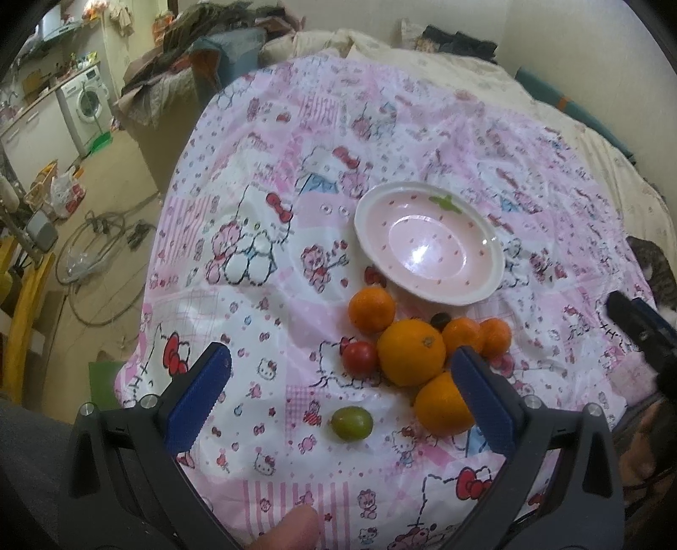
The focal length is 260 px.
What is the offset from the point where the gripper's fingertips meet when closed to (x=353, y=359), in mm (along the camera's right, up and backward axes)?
(12, -39, -80)

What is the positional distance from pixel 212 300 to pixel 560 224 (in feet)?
1.82

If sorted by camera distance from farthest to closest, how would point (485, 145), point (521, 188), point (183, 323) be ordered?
point (485, 145), point (521, 188), point (183, 323)

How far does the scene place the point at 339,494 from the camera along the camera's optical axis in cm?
14.5

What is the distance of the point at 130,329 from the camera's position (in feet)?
2.20

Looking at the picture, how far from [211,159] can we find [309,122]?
195 millimetres

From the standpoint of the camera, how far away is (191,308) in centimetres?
22.2

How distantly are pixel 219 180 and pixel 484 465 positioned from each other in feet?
1.49

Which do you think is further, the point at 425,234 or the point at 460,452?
the point at 425,234

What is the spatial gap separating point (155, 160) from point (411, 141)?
0.81 metres

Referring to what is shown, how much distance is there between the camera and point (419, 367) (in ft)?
0.64

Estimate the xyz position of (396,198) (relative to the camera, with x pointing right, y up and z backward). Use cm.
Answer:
(7.8, 10.1, -34.5)

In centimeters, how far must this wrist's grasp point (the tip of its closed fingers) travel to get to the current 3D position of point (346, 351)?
9.1

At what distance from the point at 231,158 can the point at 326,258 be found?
229 millimetres

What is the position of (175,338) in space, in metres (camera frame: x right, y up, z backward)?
(-0.159, -0.065, -0.210)

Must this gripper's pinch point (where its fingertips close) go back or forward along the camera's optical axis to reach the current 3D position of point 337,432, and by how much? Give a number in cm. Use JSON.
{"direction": "forward", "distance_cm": 4.4}

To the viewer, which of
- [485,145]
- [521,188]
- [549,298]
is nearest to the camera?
[549,298]

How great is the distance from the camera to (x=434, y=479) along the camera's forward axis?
0.503 feet

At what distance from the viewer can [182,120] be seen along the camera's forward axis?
0.55m

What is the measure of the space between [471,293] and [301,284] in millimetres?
182

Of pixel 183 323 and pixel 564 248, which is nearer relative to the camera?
pixel 183 323

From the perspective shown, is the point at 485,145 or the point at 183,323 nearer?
the point at 183,323

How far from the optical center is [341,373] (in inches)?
8.55

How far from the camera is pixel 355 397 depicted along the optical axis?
204 millimetres

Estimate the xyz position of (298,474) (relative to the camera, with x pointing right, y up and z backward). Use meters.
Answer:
(-0.033, -0.156, -0.155)

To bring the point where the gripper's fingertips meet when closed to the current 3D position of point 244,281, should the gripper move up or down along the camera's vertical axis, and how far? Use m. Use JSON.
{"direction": "up", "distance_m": 0.026}

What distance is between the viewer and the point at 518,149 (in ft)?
1.57
